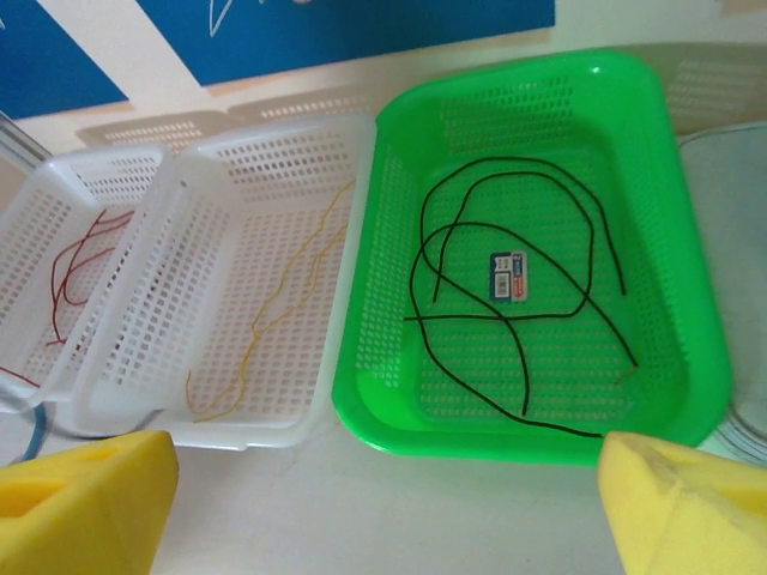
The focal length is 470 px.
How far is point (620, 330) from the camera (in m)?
0.398
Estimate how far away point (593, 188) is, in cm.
47.2
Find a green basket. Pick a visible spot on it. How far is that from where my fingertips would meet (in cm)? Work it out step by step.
Where the fingertips would meet: at (387, 455), depth: about 9.4 cm
Green basket: at (563, 120), depth: about 48.6 cm
Ahead = object depth - fingertip depth = 48.6 - 9.4 = 39.2 cm
Right of the fingertips: about 18.8 cm
Down from the fingertips: about -20.7 cm
Straight-line distance = sqrt(ahead^2 + right^2 + down^2) = sqrt(39.2^2 + 18.8^2 + (-20.7)^2) = 48.2 cm
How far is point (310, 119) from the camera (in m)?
0.516
